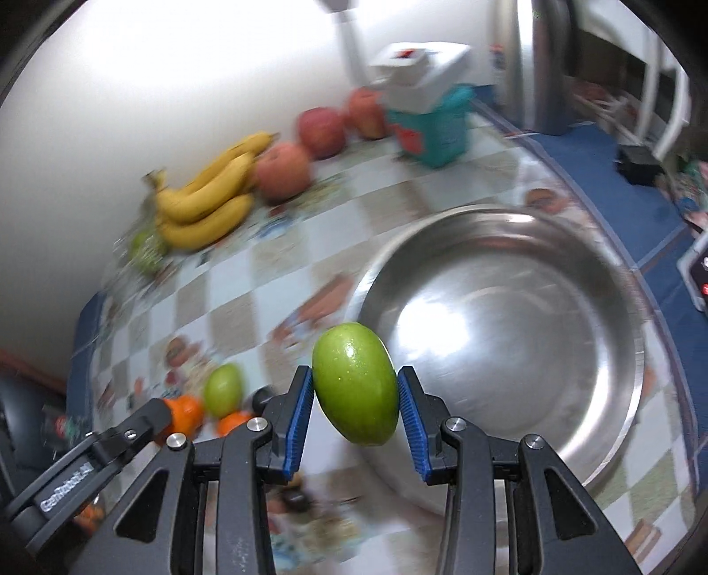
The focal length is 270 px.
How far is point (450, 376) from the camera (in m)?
0.184
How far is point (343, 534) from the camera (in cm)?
15.4
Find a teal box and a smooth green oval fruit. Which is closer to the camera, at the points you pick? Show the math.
Teal box: at (433, 136), depth ≈ 22.9 cm
Smooth green oval fruit: at (352, 370), depth ≈ 10.6 cm
Depths: 10.6 < 22.9
Closer to the camera: smooth green oval fruit
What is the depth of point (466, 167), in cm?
25.7
